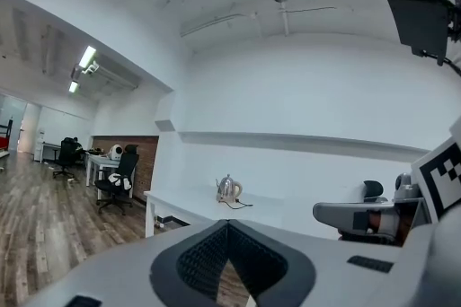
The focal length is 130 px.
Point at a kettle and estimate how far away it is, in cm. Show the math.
Position in the image: (227, 192)
Opposite edges: (217, 188), (242, 188)
Apparent size = 242 - 217 = 25 px
Real size ≈ 20.9 cm
Depth = focal length * real size / apparent size = 130 * 20.9 / 25 = 108.7 cm
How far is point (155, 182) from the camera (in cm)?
205.2
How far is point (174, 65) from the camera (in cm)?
188.3
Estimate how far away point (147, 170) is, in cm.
246.6
